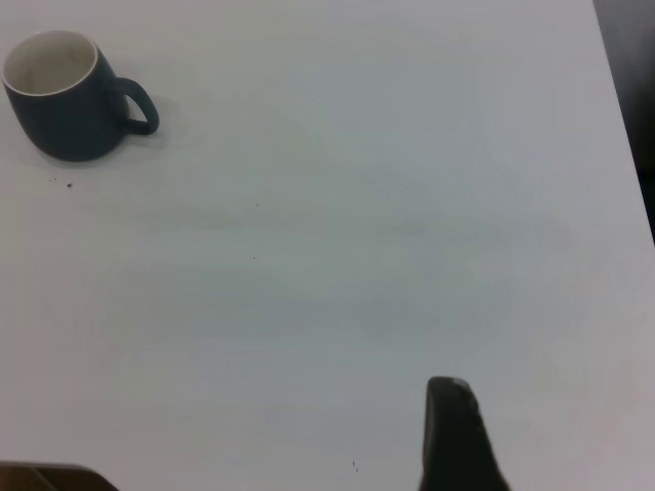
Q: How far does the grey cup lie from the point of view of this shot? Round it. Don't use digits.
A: Fifty-three centimetres.
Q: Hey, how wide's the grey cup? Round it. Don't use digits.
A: Ten centimetres.
